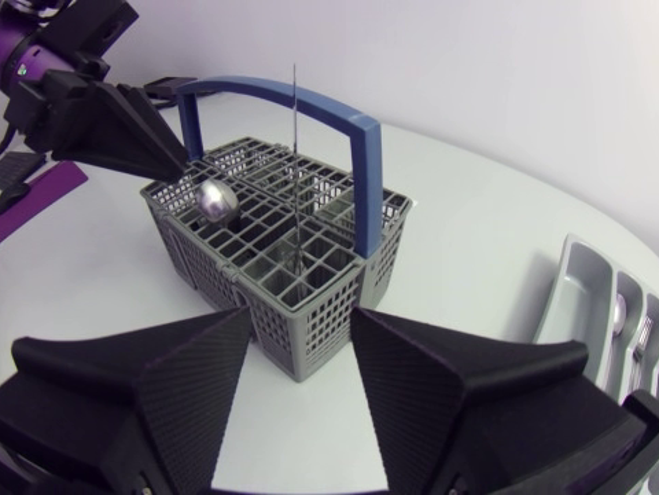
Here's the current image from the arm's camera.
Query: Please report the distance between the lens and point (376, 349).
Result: Depth: 9.8cm.
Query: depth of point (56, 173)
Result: Roughly 55.1cm.
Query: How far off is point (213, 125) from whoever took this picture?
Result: It's about 68.9cm away.
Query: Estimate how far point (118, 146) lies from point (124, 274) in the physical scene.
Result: My estimate is 26.0cm.
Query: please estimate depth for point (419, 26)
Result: Around 51.0cm.
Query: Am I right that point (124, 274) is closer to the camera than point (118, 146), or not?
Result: Nope.
